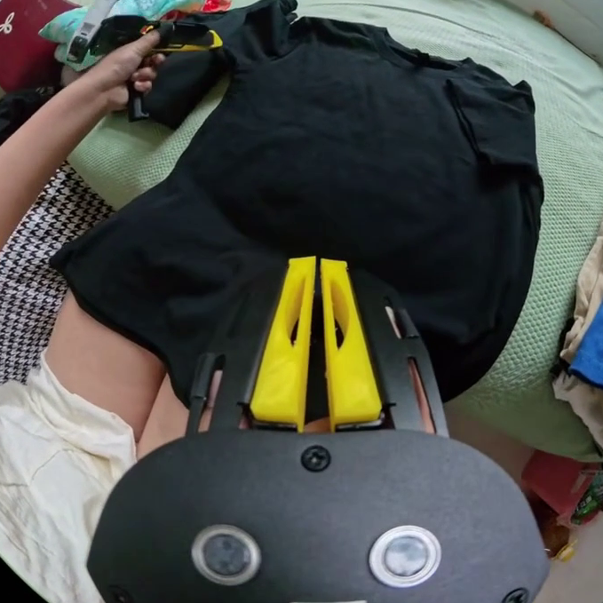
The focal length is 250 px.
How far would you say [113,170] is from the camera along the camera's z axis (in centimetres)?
32.1

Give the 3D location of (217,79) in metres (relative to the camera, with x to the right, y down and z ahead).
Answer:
(-0.149, -0.350, 0.286)

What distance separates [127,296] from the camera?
0.218 m

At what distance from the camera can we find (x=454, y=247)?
0.199m

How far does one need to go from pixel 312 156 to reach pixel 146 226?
0.624ft

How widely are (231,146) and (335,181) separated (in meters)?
0.137

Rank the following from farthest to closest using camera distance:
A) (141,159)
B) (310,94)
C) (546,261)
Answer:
(141,159) → (310,94) → (546,261)

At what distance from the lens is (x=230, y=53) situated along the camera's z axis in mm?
266

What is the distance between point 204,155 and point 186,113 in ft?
0.436

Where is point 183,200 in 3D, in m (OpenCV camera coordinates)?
(-0.132, -0.106, 0.240)

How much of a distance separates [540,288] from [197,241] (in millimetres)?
354

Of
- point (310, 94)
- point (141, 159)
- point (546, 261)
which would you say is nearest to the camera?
point (546, 261)

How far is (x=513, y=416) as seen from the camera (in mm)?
200

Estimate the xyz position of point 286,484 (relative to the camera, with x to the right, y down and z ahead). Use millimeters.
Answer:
(-4, 39, 46)

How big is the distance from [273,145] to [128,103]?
293mm

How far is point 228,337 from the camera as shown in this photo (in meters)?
0.082

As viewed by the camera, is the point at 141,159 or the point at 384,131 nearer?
the point at 384,131

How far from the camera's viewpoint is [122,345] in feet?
0.747

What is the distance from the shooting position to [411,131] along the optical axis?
0.224 m

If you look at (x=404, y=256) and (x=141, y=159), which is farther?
(x=141, y=159)

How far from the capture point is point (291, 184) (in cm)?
23.4

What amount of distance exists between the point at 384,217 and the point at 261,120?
0.195m
